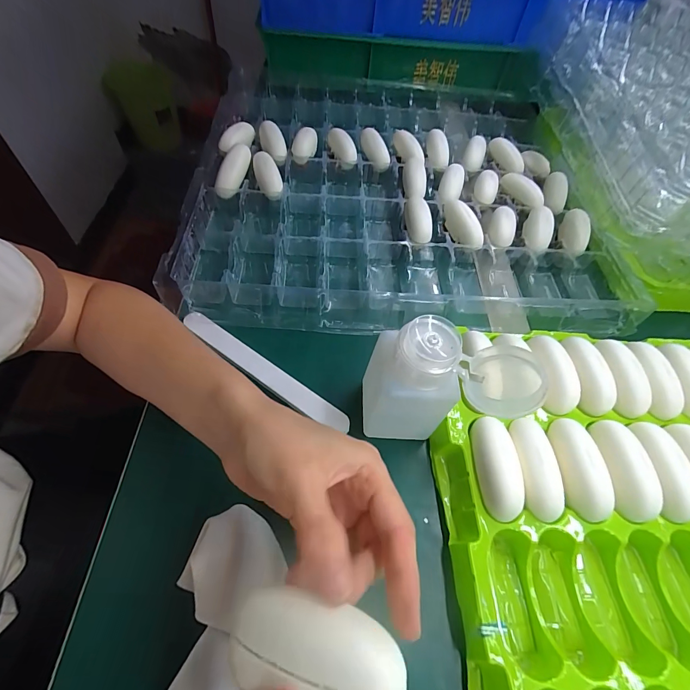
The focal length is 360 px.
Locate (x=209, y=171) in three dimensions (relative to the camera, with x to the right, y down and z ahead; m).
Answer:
(-0.150, -0.192, 0.398)

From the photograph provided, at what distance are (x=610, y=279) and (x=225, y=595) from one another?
0.45m

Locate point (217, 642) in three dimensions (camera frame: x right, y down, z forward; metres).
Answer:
(-0.070, 0.164, 0.199)

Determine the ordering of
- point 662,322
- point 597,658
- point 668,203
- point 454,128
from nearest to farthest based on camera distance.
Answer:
point 597,658
point 668,203
point 662,322
point 454,128

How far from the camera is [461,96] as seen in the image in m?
0.56

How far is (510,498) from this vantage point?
235 millimetres

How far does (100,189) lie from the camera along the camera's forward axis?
1542mm

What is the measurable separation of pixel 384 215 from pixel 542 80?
300mm

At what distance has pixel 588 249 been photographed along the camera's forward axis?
391 mm

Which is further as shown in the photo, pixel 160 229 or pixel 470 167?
pixel 160 229

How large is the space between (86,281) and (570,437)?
38.8 centimetres

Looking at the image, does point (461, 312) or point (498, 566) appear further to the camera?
point (461, 312)

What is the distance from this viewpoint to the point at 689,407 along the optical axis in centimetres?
28.8

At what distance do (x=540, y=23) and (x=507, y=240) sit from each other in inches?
15.43

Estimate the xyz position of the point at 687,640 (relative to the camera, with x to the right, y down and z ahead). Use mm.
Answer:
(204, 176, 215)

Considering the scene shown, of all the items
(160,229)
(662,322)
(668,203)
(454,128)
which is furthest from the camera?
(160,229)

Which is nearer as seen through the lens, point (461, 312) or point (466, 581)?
point (466, 581)

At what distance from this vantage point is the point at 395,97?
57.6 centimetres

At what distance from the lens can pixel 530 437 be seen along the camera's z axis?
25.0 cm

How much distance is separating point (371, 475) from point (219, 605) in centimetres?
11.6

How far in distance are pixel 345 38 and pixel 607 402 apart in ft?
1.91

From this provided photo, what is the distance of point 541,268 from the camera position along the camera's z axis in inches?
15.93

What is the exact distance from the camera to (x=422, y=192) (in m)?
0.40
